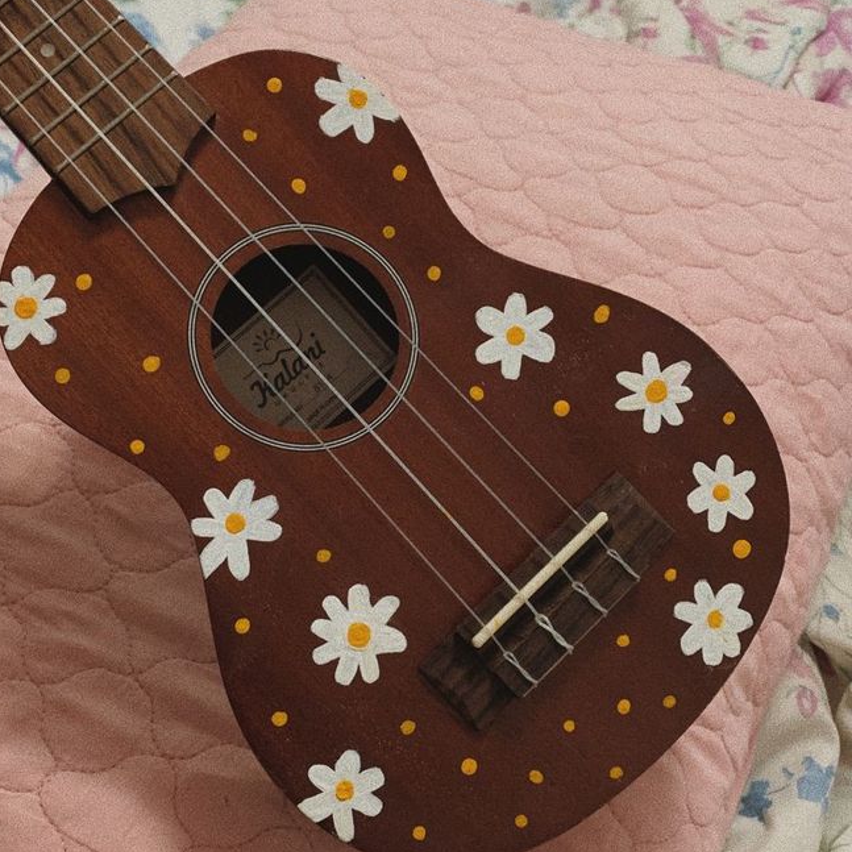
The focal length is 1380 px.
Give me the width of the fret wire at column 116, row 123, please. Give it in meters.
0.002 m
Give me the width of the brown ukulele body, please.
(A) 0.144 m
(B) 0.286 m
(C) 0.037 m
(D) 0.073 m
(A)
Give me the width of the sound hole at column 304, row 337, please.
(A) 0.108 m
(B) 0.054 m
(B)
What is the true length of the fret wire at column 116, row 123, not its size in pixels?
(A) 0.064 m
(B) 0.021 m
(C) 0.031 m
(D) 0.044 m
(D)
